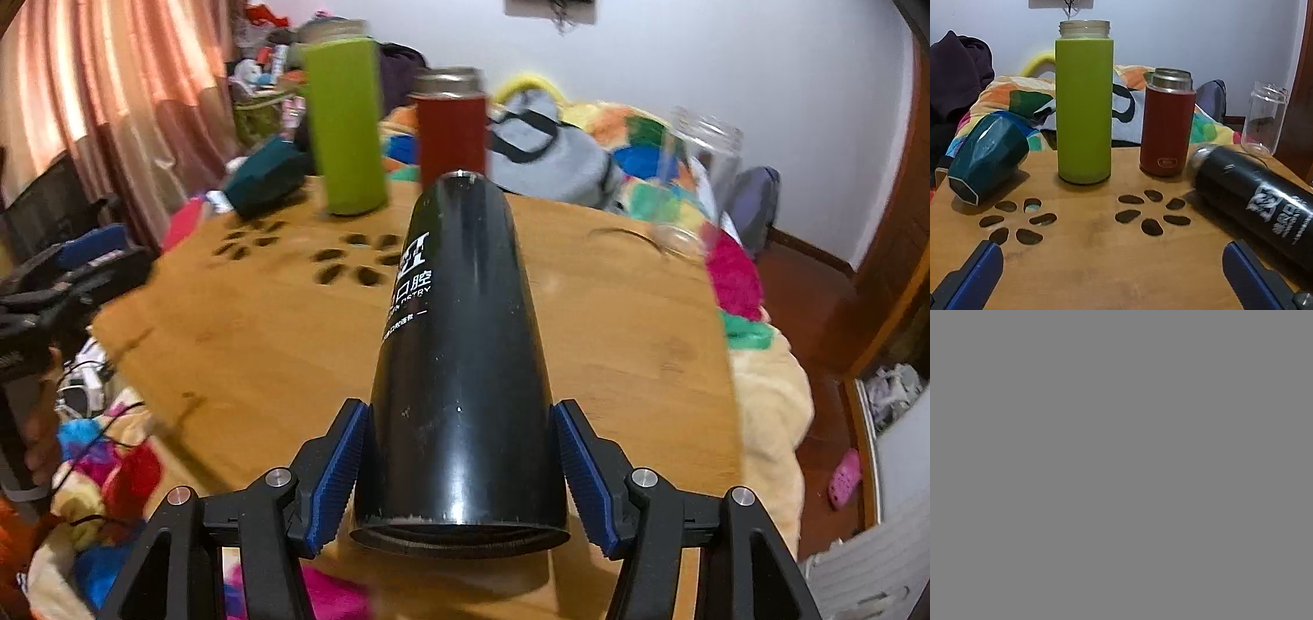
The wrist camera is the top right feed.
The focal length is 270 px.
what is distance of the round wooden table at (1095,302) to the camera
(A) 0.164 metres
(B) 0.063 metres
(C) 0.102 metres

A

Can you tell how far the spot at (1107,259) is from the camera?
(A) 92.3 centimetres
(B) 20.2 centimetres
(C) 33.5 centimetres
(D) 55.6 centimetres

B

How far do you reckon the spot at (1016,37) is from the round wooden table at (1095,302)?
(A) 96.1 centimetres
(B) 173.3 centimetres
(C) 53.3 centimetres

B

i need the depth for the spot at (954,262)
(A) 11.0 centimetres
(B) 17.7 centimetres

B

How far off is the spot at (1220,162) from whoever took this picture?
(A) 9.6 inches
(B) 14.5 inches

A

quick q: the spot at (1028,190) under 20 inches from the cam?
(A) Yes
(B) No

A

